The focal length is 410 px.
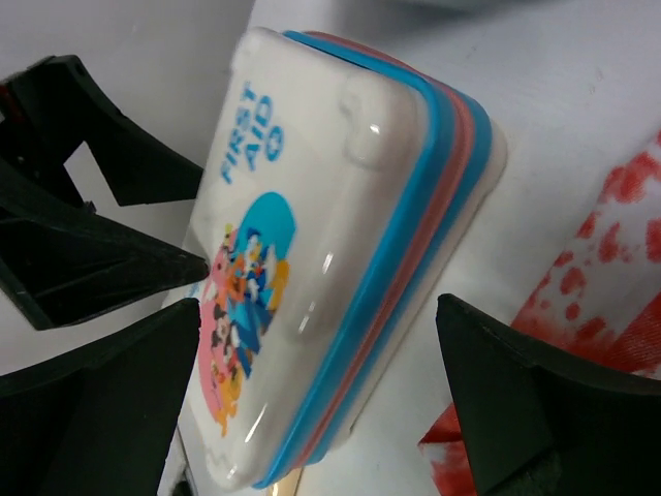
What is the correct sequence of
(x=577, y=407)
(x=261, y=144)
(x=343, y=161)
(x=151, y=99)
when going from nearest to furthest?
(x=577, y=407), (x=343, y=161), (x=261, y=144), (x=151, y=99)

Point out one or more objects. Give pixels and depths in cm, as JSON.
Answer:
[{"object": "kit", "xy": [321, 259], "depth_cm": 14.6}]

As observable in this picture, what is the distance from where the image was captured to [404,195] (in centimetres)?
13.8

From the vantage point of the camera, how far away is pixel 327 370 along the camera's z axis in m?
0.167

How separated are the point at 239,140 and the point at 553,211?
0.462 ft

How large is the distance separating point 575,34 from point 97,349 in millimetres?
184

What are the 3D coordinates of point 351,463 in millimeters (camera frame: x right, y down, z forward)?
(11, 123, 235)

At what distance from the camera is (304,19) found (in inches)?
11.33

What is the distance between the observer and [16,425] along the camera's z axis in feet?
0.206

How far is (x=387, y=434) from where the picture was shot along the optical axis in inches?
8.41

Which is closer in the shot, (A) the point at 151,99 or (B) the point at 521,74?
(B) the point at 521,74

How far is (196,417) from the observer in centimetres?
22.1

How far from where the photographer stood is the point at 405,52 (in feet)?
0.696

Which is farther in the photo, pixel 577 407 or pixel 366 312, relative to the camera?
pixel 366 312

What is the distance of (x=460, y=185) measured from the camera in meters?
0.149

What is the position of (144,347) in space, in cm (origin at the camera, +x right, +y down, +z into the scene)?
(-4.8, 2.5, 10.4)

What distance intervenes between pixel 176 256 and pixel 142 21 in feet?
0.959

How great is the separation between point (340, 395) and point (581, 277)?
0.110 meters
